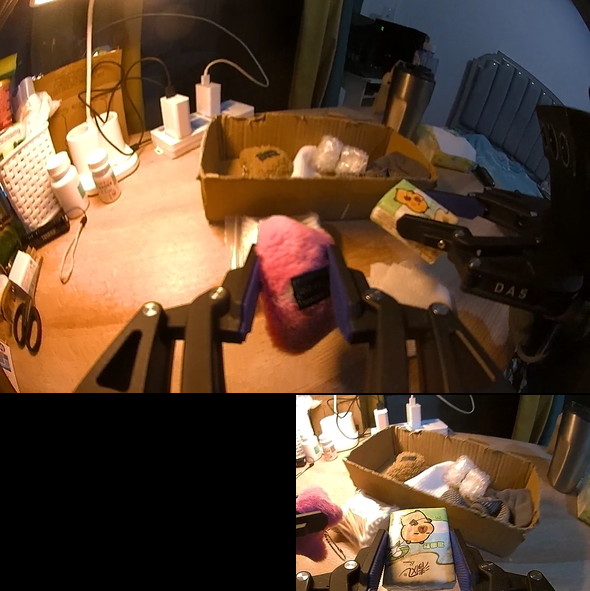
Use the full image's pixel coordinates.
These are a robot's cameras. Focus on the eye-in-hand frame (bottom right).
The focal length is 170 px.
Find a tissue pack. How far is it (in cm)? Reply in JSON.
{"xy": [418, 545], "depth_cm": 10.8}
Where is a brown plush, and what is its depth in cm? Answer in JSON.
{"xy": [404, 468], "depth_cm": 25.1}
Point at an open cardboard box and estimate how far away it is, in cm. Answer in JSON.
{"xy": [498, 533], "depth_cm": 14.6}
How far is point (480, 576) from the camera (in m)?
0.07
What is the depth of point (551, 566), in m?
0.15
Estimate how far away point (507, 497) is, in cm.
19.6
